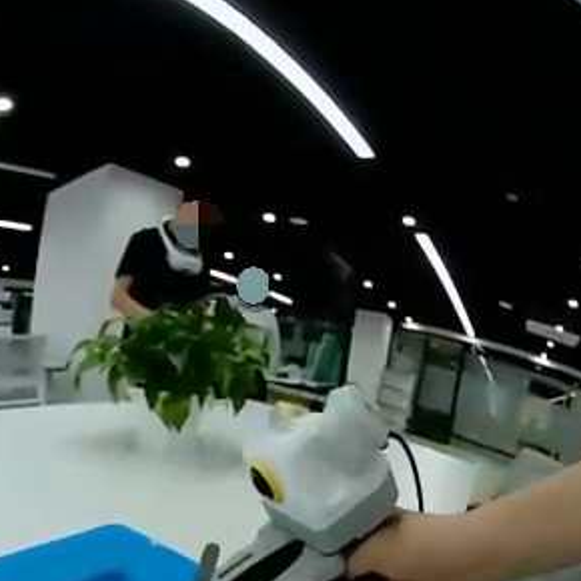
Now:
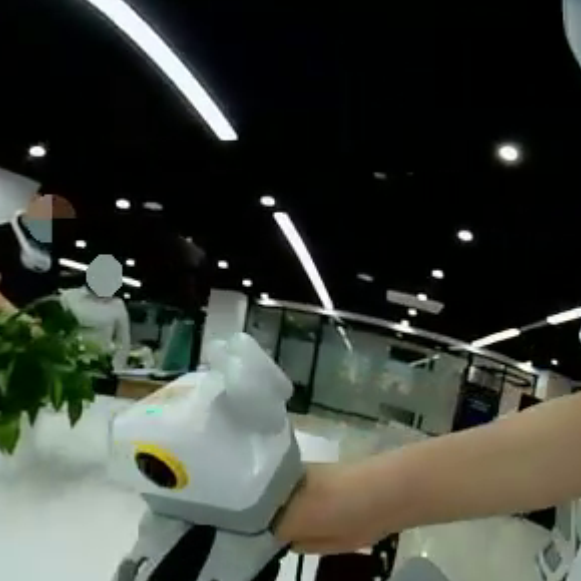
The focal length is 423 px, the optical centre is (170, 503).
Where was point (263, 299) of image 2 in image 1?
[407, 323]
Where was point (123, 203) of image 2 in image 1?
[269, 216]
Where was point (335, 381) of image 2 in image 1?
[475, 413]
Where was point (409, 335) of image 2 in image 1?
[548, 369]
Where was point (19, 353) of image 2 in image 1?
[193, 340]
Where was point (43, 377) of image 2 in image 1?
[211, 366]
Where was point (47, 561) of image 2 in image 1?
[210, 518]
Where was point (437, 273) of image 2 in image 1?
[573, 303]
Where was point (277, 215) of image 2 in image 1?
[419, 236]
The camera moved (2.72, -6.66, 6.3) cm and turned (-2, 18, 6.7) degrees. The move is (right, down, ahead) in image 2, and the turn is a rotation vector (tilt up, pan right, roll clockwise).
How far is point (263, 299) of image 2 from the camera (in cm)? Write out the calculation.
In image 1: (407, 323)
Lens distortion: too large to triangulate
Depth by eye: about 510.2 cm
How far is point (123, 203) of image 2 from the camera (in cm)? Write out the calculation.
In image 1: (269, 216)
Lens distortion: too large to triangulate
Depth by eye: about 331.3 cm
